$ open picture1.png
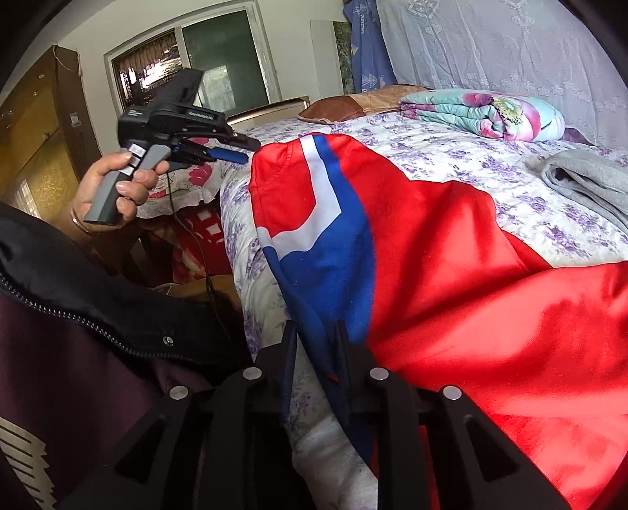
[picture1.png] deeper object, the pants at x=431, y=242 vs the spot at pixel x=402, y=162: The spot at pixel x=402, y=162
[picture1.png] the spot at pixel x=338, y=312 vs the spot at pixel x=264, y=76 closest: The spot at pixel x=338, y=312
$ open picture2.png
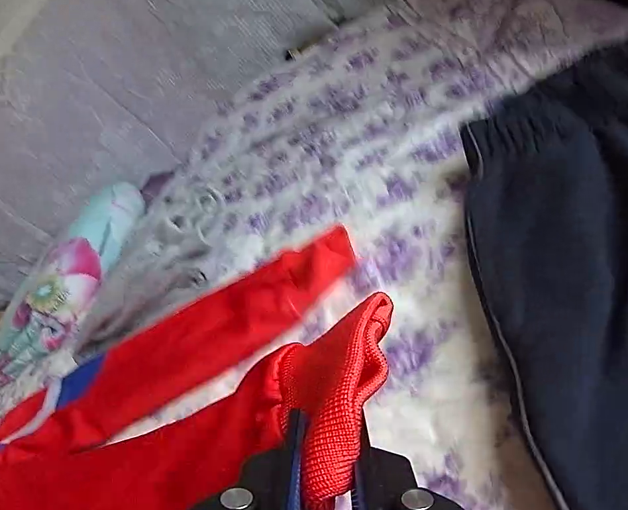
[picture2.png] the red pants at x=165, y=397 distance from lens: 312 millimeters
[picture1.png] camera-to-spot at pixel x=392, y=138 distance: 433 millimeters
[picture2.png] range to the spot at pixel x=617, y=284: 146 millimeters
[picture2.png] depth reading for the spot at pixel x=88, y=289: 695 millimeters
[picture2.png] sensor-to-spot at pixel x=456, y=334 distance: 204 millimeters
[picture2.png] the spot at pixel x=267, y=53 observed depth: 722 millimeters
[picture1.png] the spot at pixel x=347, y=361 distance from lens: 86 millimeters
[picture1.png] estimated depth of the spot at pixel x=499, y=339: 93 millimeters
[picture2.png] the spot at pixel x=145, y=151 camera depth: 899 millimeters
